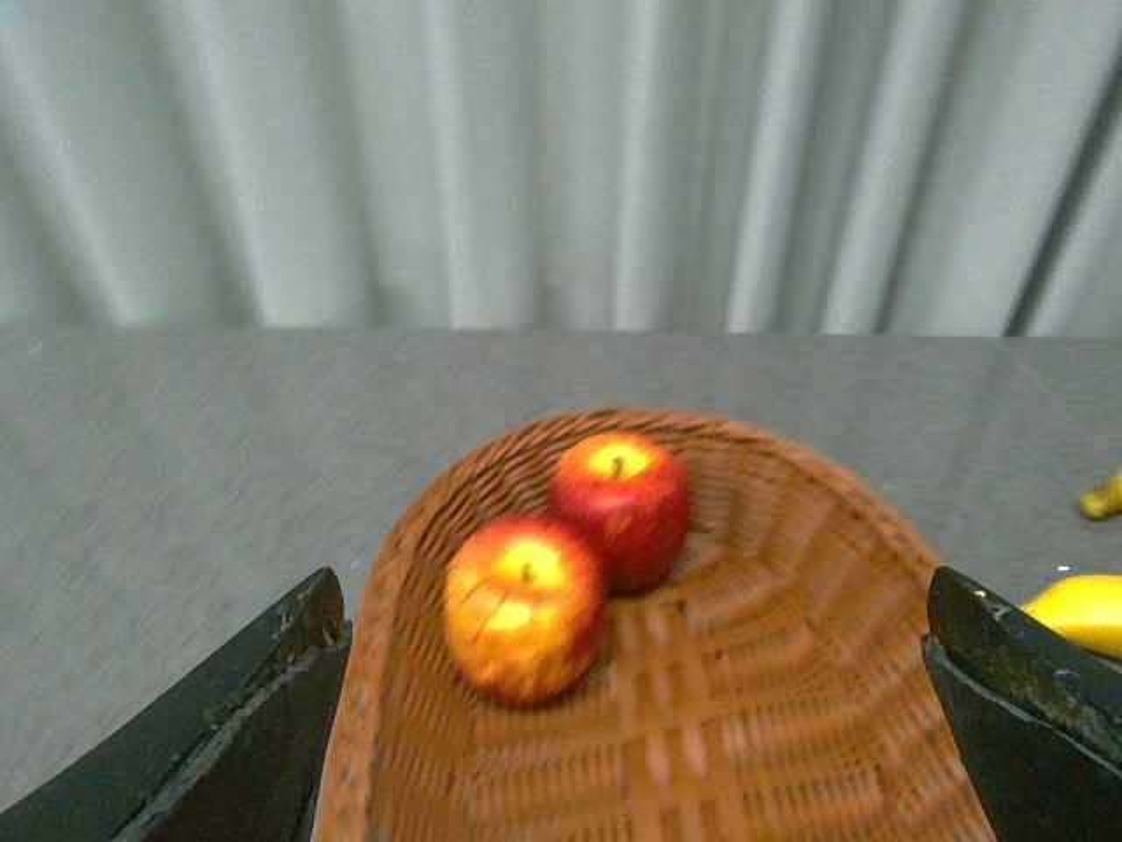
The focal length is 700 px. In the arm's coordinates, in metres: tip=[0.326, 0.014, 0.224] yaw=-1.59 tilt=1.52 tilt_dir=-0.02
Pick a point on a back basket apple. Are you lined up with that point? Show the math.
Back basket apple: at (621, 507)
Spot straight below the gripper: below the image
Offset right in the image ≈ 0.019 m
Offset up in the image ≈ 0.166 m
Image right, in the arm's axes = (cos(yaw), sin(yaw)) = (cos(-1.59), sin(-1.59)) = (-0.019, -1.000)
Image up, in the arm's axes = (-sin(yaw), cos(yaw)) = (1.000, -0.019)
Move = offset right × image right + offset up × image up = 0.019 × (-0.019, -1.000) + 0.166 × (1.000, -0.019) = (0.166, -0.022) m
New position = tip + move = (0.326, 0.014) + (0.166, -0.022) = (0.492, -0.008) m
Length of the move = √(0.166² + (-0.022)²) = 0.167 m
Lined up (within 0.02 m)? 0.167 ≥ 0.02, so no
